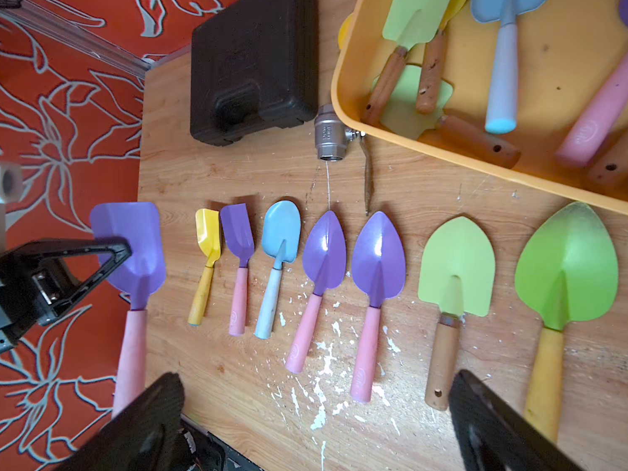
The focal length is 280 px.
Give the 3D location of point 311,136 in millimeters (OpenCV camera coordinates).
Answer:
(-4, -141, 424)

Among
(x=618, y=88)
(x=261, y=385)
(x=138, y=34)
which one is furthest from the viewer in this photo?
(x=138, y=34)

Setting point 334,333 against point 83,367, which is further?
point 83,367

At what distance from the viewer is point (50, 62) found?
1.936 feet

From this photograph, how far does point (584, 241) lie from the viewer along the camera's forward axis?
24.8 cm

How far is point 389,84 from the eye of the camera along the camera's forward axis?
332mm

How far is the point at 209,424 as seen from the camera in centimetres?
53.8

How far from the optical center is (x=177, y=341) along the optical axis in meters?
0.599

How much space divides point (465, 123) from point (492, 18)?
11.0 cm

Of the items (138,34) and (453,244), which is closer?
(453,244)

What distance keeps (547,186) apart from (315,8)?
0.385 m

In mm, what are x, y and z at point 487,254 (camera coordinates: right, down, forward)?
(182, 19, 293)

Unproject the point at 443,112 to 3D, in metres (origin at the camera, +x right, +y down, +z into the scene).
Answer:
(0.150, -0.133, 0.320)

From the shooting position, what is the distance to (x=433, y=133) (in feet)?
1.061

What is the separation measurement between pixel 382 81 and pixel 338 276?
0.237 meters

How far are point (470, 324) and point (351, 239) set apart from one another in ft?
0.549

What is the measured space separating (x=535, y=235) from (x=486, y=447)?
9.92 inches

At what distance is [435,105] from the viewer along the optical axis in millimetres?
306

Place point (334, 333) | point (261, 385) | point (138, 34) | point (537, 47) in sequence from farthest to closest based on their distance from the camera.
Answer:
1. point (138, 34)
2. point (261, 385)
3. point (334, 333)
4. point (537, 47)

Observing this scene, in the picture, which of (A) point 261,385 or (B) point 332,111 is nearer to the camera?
(B) point 332,111

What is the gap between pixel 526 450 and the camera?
2.55 inches

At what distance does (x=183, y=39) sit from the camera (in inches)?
24.27

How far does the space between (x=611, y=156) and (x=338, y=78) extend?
0.853ft
